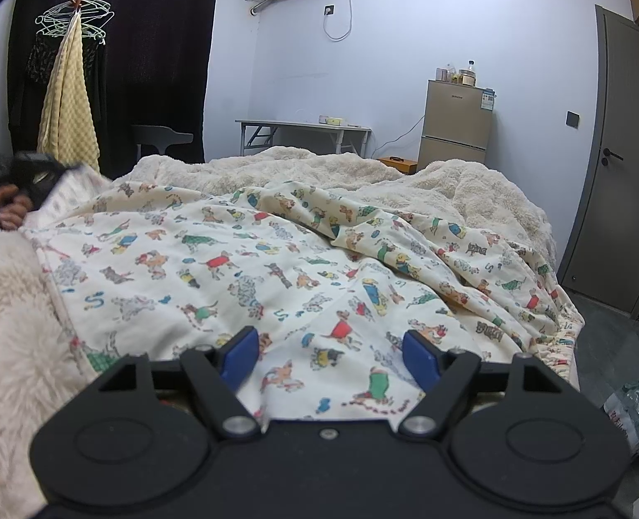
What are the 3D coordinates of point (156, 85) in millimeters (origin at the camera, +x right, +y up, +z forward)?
(-1142, 1210, 1669)

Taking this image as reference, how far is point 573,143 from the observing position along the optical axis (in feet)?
4.357

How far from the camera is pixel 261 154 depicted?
1.438 m

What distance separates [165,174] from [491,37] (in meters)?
2.057

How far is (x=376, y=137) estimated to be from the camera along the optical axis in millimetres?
2110

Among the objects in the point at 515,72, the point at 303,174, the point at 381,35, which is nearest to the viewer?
the point at 303,174

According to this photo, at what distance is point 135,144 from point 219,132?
1024 millimetres

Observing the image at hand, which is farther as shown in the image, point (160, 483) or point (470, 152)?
point (470, 152)

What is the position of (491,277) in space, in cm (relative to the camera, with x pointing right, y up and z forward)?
(16.8, -1.8, 27.0)

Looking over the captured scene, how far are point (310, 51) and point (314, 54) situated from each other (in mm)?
50

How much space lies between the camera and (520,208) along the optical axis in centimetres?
61.3

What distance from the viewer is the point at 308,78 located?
2.257m

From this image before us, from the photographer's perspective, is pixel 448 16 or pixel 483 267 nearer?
pixel 483 267

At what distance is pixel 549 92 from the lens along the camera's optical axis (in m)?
1.309

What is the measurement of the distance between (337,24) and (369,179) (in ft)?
5.568

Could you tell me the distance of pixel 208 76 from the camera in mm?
2123

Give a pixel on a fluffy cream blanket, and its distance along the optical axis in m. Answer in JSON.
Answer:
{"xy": [464, 180], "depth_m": 0.695}

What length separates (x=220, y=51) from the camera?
2119mm
